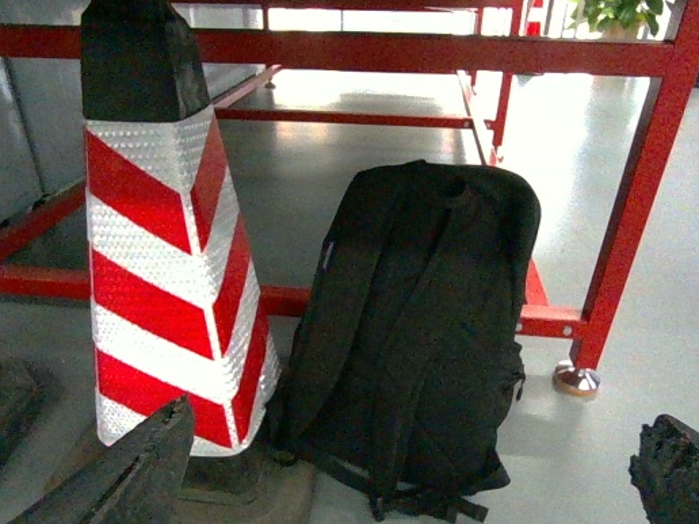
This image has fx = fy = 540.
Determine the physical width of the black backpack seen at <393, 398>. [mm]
292 millimeters.

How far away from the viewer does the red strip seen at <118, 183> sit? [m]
0.554 meters.

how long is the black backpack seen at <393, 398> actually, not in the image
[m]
0.473 meters.

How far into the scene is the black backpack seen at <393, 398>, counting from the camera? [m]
0.691 meters.

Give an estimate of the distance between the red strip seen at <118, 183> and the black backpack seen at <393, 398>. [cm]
41.4 centimeters.

